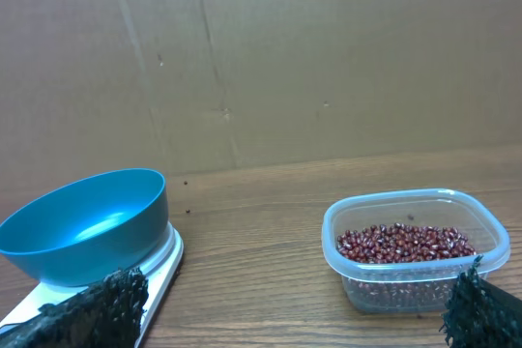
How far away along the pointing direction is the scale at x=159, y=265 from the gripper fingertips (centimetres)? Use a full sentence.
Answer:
The approach-axis offset between the TCP and the scale at x=159, y=265 is 20.6 cm.
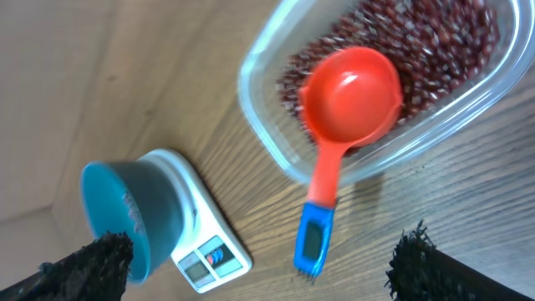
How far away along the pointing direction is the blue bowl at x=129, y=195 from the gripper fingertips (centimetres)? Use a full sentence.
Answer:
The approach-axis offset between the TCP and the blue bowl at x=129, y=195 is 17.7 cm.
